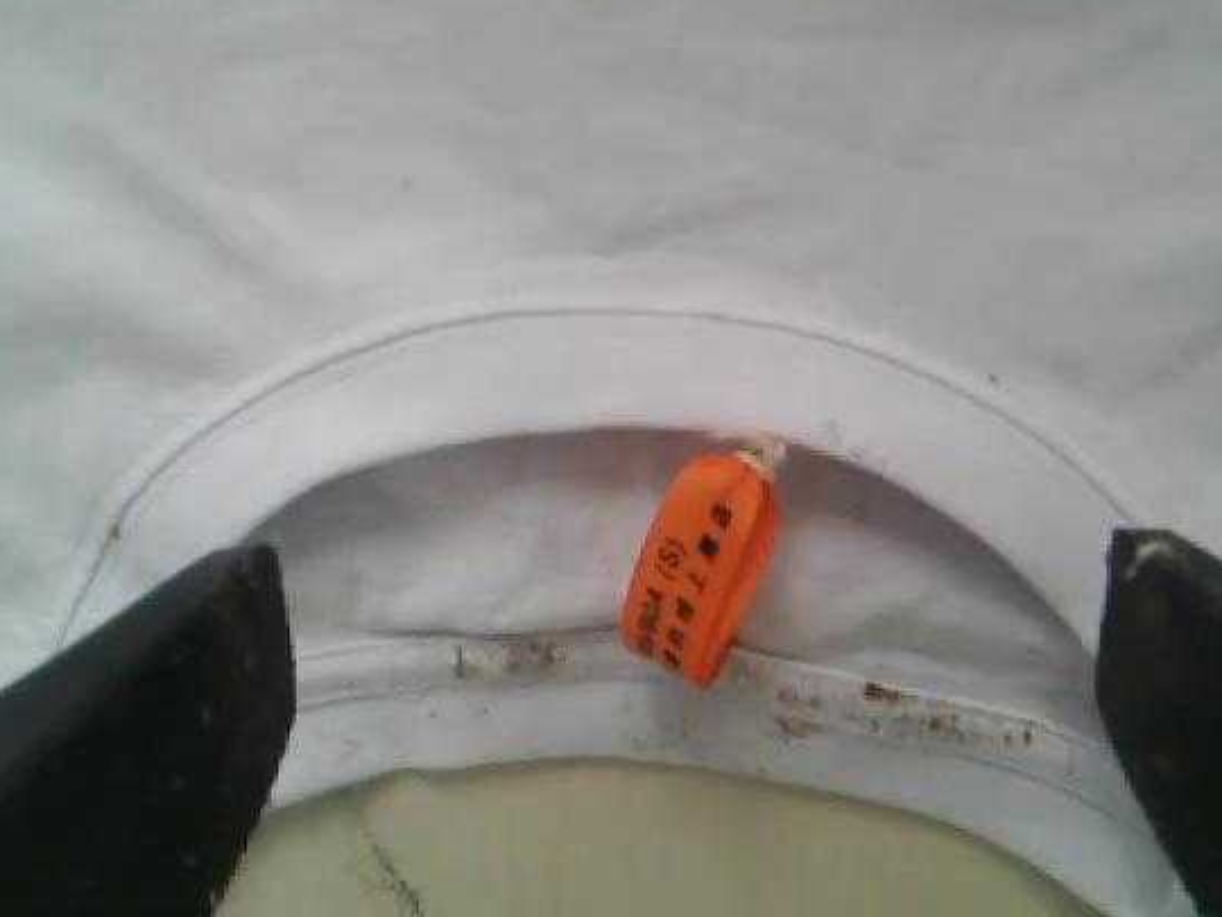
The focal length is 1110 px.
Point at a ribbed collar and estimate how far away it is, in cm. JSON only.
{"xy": [641, 363], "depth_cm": 16.5}
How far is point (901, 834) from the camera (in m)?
0.185
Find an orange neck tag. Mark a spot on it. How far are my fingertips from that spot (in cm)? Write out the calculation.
Where the fingertips would meet: pixel (694, 620), depth ≈ 12.0 cm
Orange neck tag: pixel (700, 564), depth ≈ 15.3 cm
Forward = object depth - fingertip depth = 15.3 - 12.0 = 3.3 cm
Right of the fingertips ≈ 0.1 cm
Down from the fingertips ≈ 0.1 cm
Straight-line distance = √(forward² + right² + down²) = √(3.3² + 0.1² + 0.1²) = 3.3 cm
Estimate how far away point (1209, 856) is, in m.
0.099
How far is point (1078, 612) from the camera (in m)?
0.170
